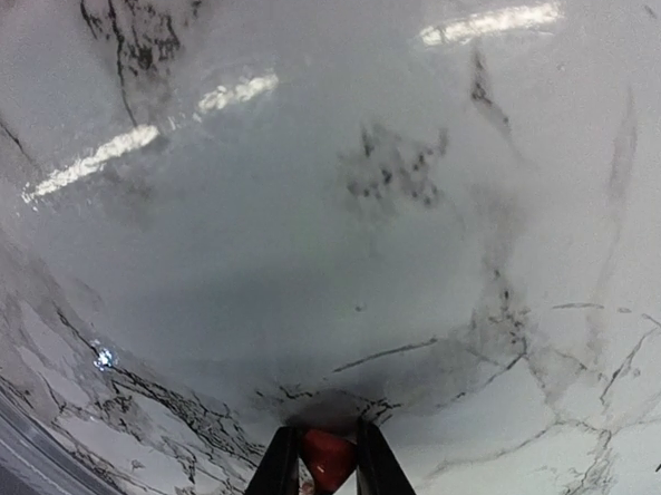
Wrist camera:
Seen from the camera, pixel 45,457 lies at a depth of 0.131 m.
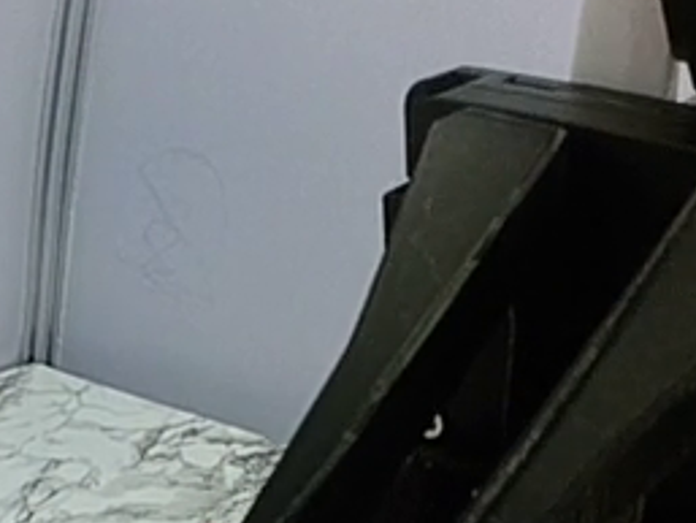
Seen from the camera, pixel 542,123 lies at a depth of 0.125 m.
